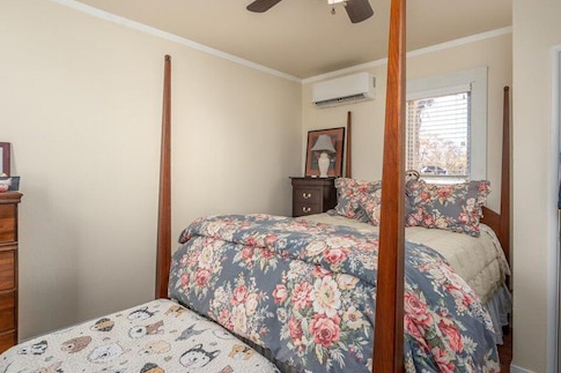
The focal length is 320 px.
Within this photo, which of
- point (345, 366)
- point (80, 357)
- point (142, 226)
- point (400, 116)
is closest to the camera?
point (400, 116)

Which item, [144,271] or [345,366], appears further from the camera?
[144,271]

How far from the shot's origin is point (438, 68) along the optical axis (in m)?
2.86

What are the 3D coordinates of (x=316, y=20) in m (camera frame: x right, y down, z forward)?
(0.29, -1.32, 2.49)

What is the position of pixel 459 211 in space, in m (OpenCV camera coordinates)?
(1.29, 0.18, 2.21)

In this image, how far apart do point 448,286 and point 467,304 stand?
0.08 m

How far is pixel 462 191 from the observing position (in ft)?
7.53

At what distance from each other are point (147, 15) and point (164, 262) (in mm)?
1894

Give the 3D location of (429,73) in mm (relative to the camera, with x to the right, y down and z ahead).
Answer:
(1432, -1084, 2922)

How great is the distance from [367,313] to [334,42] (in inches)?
101

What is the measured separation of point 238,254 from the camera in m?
1.59

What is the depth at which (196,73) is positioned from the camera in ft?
10.1

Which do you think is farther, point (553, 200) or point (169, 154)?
point (169, 154)

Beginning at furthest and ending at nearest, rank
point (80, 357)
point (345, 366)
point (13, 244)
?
1. point (13, 244)
2. point (80, 357)
3. point (345, 366)

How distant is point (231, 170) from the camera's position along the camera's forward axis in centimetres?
340

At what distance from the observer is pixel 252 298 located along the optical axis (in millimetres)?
1407

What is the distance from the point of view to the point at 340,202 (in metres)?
3.02

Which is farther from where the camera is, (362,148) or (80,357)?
(362,148)

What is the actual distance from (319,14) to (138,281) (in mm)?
2594

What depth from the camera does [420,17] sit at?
2.38m

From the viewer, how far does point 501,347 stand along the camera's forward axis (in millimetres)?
2210

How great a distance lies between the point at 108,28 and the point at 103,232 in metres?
1.58

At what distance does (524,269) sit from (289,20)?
7.72 ft
